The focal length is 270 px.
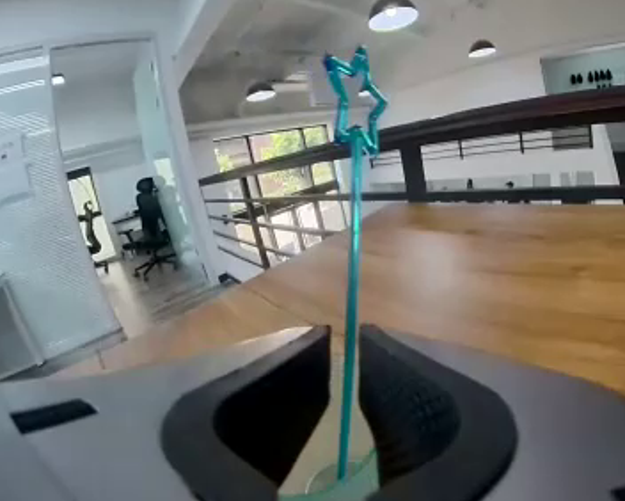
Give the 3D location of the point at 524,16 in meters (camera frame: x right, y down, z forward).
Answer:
(4.110, -4.413, 3.000)

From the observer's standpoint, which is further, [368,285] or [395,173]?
[395,173]

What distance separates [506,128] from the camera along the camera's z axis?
512mm

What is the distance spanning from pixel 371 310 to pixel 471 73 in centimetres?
658.4

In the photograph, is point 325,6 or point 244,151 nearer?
point 325,6

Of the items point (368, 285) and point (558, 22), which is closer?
point (368, 285)

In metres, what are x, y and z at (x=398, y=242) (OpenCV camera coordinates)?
(0.165, -0.013, 0.502)

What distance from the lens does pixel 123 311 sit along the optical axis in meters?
2.46

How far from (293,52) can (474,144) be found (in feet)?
14.92

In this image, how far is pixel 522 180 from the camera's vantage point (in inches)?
199.89

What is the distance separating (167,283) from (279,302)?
2872mm

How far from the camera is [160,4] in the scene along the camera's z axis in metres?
1.62

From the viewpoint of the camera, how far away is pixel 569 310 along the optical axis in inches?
7.94

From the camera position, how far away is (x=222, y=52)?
3963 millimetres

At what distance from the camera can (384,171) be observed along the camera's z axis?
6917mm

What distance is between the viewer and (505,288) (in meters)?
0.27

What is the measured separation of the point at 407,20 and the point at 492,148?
445.1cm

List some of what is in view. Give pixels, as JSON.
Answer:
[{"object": "cup", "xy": [327, 498]}, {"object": "stick", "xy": [354, 269]}]
